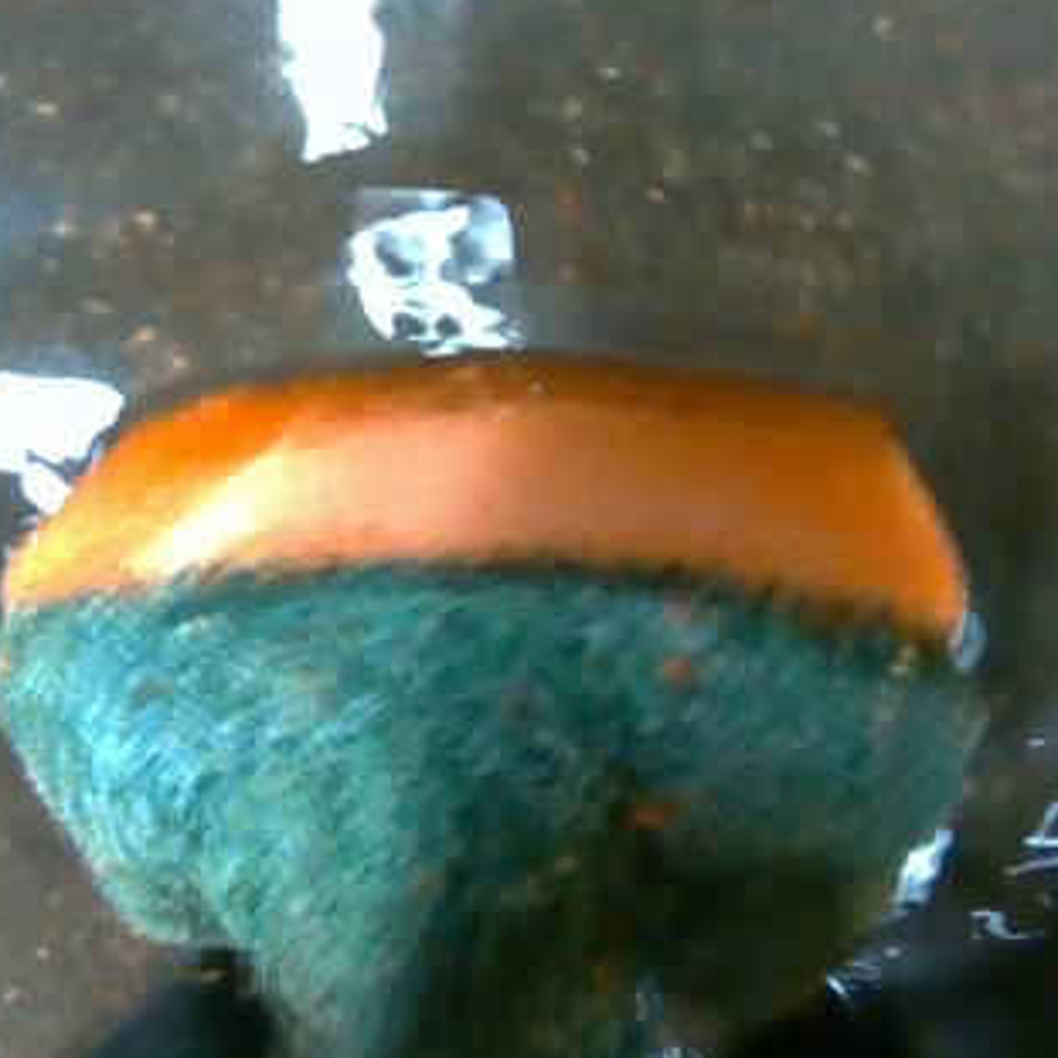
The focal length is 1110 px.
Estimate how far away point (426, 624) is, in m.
0.068
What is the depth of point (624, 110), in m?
0.074
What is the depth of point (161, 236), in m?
0.079
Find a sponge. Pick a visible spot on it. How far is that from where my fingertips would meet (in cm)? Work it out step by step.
Where the fingertips would meet: pixel (491, 883), depth ≈ 9.5 cm
Sponge: pixel (488, 709), depth ≈ 6.8 cm
Forward = object depth − fingertip depth = 6.8 − 9.5 = -2.7 cm
Right of the fingertips ≈ 0.0 cm
Down from the fingertips ≈ -2.0 cm
Total distance = √(forward² + right² + down²) = √((-2.7)² + 0.0² + (-2.0)²) = 3.4 cm
